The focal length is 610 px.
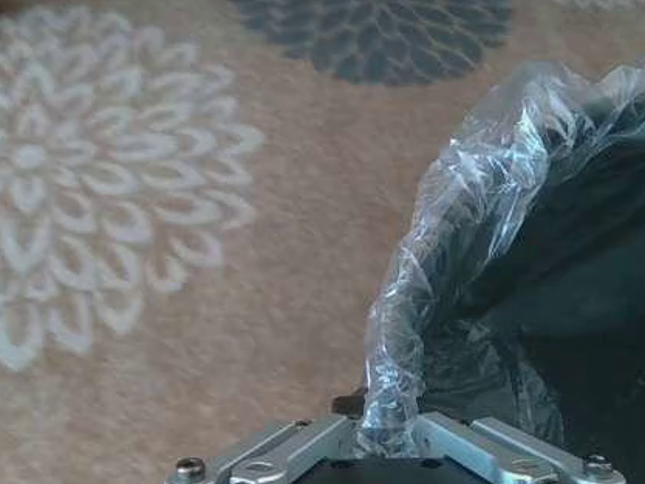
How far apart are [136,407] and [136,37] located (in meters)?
0.433

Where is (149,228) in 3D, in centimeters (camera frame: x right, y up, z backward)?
(-16.1, 1.3, -57.5)

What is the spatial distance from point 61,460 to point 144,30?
1.588 feet

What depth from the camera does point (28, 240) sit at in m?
0.556

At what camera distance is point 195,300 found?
0.540m

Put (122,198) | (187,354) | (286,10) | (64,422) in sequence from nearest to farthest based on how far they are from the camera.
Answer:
(64,422) → (187,354) → (122,198) → (286,10)

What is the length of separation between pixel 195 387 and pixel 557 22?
655mm

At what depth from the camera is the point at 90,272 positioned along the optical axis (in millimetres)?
545

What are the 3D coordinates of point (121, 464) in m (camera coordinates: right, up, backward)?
(-0.153, -0.170, -0.460)

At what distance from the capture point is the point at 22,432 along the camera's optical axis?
466 mm

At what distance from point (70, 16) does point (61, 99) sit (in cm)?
13.2

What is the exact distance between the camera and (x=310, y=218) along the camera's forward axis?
598 millimetres

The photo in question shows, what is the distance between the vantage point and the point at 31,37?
693mm

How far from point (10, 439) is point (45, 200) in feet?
0.738

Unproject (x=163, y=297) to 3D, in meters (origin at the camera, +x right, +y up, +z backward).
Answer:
(-0.140, -0.049, -0.538)

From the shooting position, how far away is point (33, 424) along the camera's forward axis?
0.471m

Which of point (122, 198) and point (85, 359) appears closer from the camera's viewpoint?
point (85, 359)

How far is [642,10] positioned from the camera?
0.836m

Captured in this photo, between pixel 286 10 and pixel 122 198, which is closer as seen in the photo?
pixel 122 198

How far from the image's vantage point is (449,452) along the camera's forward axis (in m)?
0.148

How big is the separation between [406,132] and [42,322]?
408 millimetres

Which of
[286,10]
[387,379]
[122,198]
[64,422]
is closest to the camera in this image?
[387,379]

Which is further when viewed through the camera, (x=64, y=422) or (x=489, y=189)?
(x=64, y=422)
